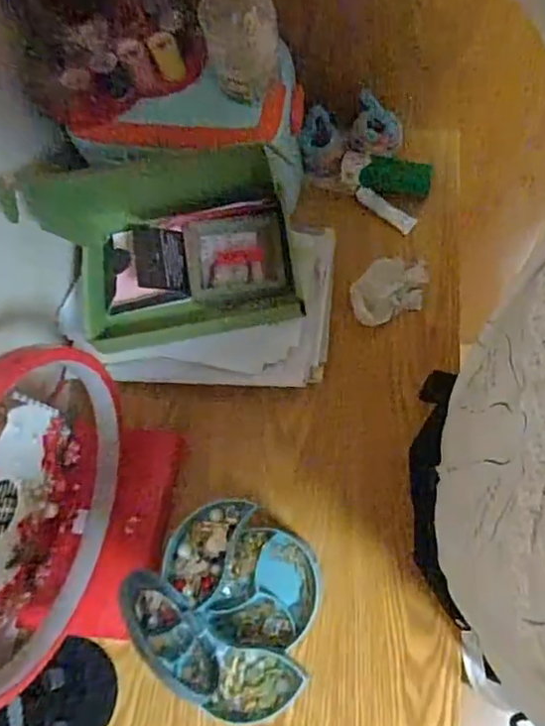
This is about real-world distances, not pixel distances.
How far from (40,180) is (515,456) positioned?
1.733 feet

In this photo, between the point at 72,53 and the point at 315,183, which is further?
the point at 315,183

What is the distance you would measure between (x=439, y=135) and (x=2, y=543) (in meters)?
0.58

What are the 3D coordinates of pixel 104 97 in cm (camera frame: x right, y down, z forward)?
(-15.0, -25.4, 59.7)

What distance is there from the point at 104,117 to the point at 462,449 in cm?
46.1

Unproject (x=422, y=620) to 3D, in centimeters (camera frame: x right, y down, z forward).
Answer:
(14.9, 24.3, 57.3)

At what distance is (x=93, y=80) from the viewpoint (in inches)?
22.95

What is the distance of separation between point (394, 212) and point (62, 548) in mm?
478

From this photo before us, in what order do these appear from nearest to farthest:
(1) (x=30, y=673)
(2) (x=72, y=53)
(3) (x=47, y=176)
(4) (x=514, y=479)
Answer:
(4) (x=514, y=479)
(1) (x=30, y=673)
(2) (x=72, y=53)
(3) (x=47, y=176)

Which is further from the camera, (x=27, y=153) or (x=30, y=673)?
(x=27, y=153)

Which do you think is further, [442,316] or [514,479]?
[442,316]

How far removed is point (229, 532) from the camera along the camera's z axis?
0.54 m

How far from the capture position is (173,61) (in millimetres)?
580

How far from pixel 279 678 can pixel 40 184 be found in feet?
1.64

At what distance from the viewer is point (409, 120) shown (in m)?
0.68

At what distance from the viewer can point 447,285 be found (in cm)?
64.7

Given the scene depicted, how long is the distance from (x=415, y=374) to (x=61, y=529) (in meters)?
0.37

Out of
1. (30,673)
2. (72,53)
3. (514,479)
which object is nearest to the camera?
(514,479)

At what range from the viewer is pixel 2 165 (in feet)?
2.02

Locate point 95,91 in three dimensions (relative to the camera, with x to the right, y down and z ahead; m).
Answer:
(-0.156, -0.257, 0.591)

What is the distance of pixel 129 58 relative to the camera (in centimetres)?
57.3

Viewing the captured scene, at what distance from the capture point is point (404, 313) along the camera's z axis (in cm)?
65.9

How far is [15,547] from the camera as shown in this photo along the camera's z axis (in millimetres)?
491
